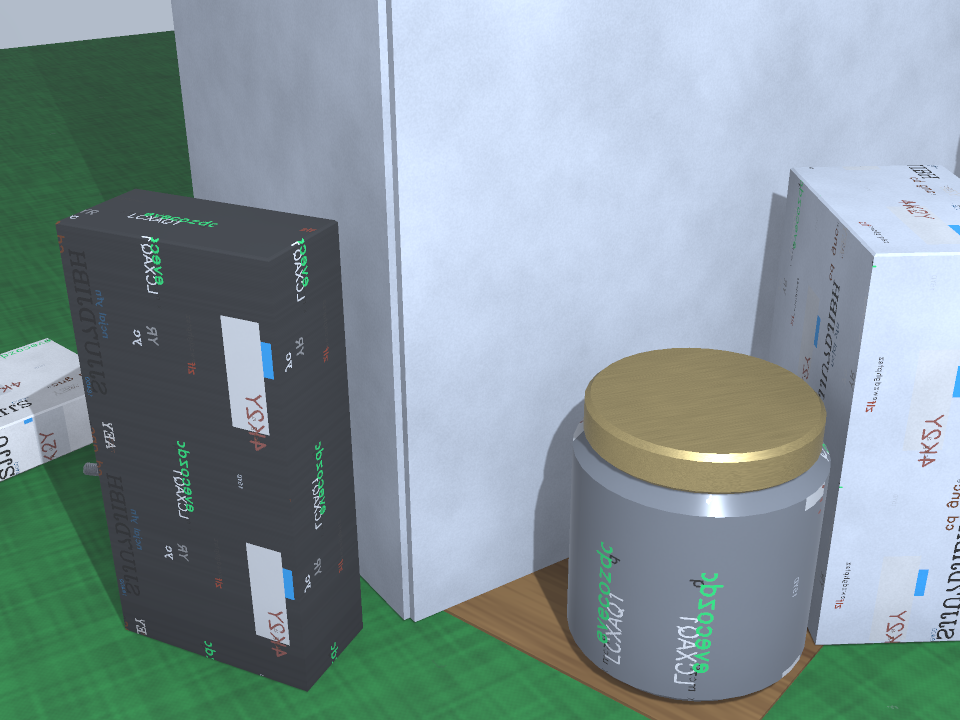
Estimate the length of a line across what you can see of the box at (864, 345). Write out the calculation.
Actual span ≈ 18.0 cm
Edge pixels: (864, 166), (864, 643)
Span in the image = 643 - 166 = 477 px
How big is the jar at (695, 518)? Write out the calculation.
Actual span ≈ 12.5 cm
Edge pixels: (679, 699), (711, 349)
Span in the image = sqrt((711 - 679)^2 + (699 - 349)^2) = 351 px
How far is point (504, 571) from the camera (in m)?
0.470
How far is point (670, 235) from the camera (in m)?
0.454
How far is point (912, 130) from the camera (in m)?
0.516
